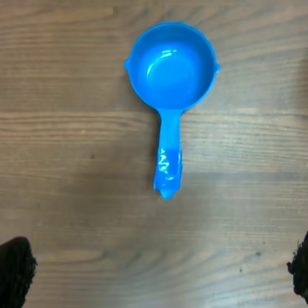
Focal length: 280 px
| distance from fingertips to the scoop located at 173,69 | 10in |
